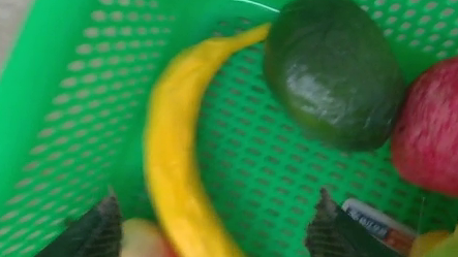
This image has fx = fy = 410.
Query: The single banana at (181,178) is the goal: which vertical direction on screen gets the green fruit at (333,69) there?
Result: down
Query: Pick the green fruit at (333,69) as your reference: is the single banana at (181,178) to the left or to the right in the frame?
Result: left
Query: is the green fruit at (333,69) more than 3 cm across
Result: yes
